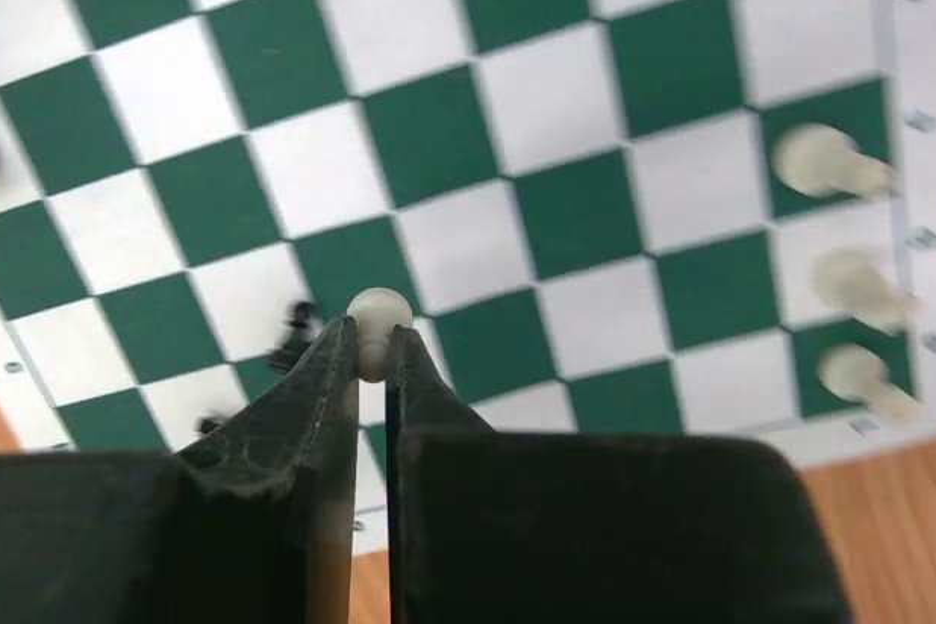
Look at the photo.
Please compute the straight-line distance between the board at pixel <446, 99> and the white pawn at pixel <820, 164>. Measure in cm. Roughly 11.0 centimeters in a straight line.
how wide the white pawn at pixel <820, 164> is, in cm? Just about 1.8 centimeters.
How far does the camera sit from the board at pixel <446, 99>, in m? Roughly 0.195 meters from the viewpoint.
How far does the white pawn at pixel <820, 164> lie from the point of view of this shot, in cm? 18.6 centimeters from the camera.
